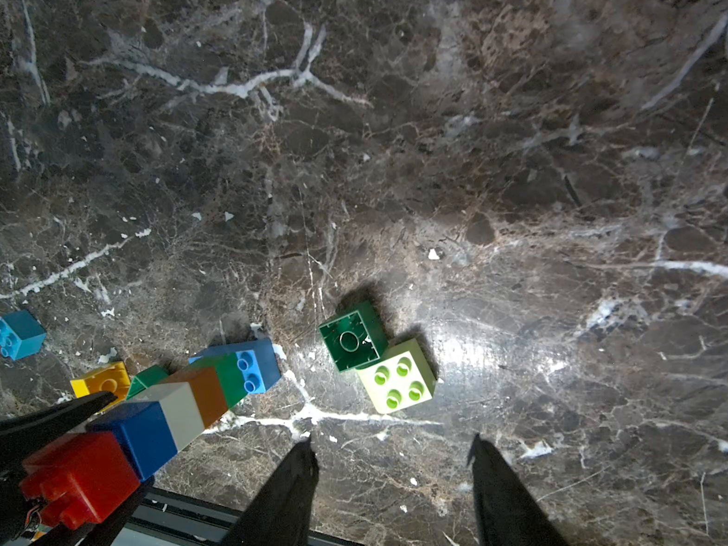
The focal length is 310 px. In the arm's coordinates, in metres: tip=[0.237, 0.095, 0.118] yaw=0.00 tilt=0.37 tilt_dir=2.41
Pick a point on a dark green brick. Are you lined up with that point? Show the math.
Dark green brick: at (352, 340)
Going straight down, the gripper lands at: (440, 322)
Error right in the image ~ -0.053 m
Error up in the image ~ -0.011 m
Image right, in the arm's axes = (cos(yaw), sin(yaw)) = (cos(0.00), sin(0.00)) = (1.000, 0.000)
Image up, in the arm's axes = (-sin(yaw), cos(yaw)) = (0.000, 1.000)
Move = error right * image right + error up * image up = -0.053 * (1.000, 0.000) + (-0.011) * (0.000, 1.000) = (-0.053, -0.011) m
Goal = tip + move = (0.237, 0.095) + (-0.053, -0.011) = (0.184, 0.084) m
Distance to move = sqrt((-0.053)**2 + (-0.011)**2) = 0.054 m
Lined up (within 0.02 m)? 0.054 >= 0.02, so no
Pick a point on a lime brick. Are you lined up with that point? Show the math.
Lime brick: at (399, 377)
Going straight down, the gripper lands at: (440, 322)
Error right in the image ~ -0.021 m
Error up in the image ~ -0.029 m
Image right, in the arm's axes = (cos(yaw), sin(yaw)) = (cos(0.00), sin(0.00)) = (1.000, 0.000)
Image up, in the arm's axes = (-sin(yaw), cos(yaw)) = (0.000, 1.000)
Move = error right * image right + error up * image up = -0.021 * (1.000, 0.000) + (-0.029) * (0.000, 1.000) = (-0.021, -0.029) m
Goal = tip + move = (0.237, 0.095) + (-0.021, -0.029) = (0.216, 0.066) m
Distance to move = sqrt((-0.021)**2 + (-0.029)**2) = 0.036 m
Lined up (within 0.02 m)? 0.036 >= 0.02, so no
